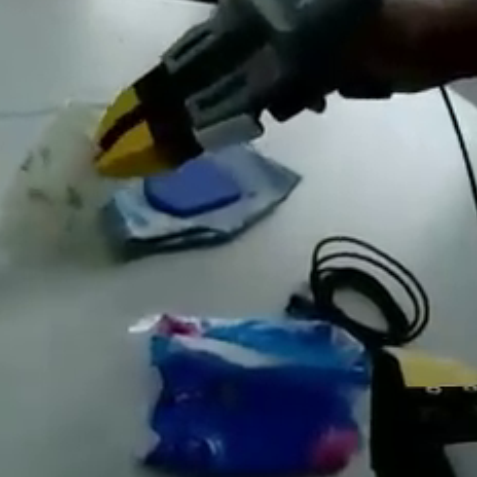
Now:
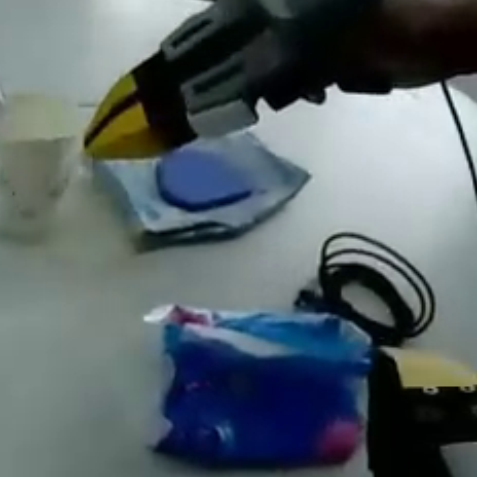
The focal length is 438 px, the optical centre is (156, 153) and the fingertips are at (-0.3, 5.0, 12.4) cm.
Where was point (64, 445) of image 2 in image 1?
[53, 457]
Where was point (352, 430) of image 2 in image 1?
[348, 439]
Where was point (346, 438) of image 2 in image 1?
[341, 447]
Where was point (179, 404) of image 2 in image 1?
[169, 416]
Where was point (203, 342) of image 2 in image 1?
[191, 354]
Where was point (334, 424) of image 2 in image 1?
[328, 433]
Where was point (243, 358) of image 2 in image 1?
[232, 369]
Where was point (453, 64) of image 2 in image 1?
[452, 68]
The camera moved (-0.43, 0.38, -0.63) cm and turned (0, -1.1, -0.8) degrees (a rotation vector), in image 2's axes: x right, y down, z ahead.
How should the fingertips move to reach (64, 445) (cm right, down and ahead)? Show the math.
In image 1: (53, 457)
Lens distortion: too large to triangulate
Estimated depth ≈ 18.5 cm
Right of the camera ≈ -4.7 cm
Down from the camera ≈ 15.0 cm
Offset = (right, down, depth) − fingertips = (-4.7, 15.0, 18.5) − (-0.3, 5.0, 12.4) = (-4.4, 10.0, 6.1) cm
Between the fingers? no
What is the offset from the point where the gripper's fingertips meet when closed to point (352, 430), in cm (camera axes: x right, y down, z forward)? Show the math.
In image 1: (348, 439)
Lens distortion: too large to triangulate
Estimated depth ≈ 19.8 cm
Right of the camera ≈ 11.4 cm
Down from the camera ≈ 16.1 cm
Offset = (right, down, depth) − fingertips = (11.4, 16.1, 19.8) − (-0.3, 5.0, 12.4) = (11.7, 11.1, 7.4) cm
Between the fingers? no
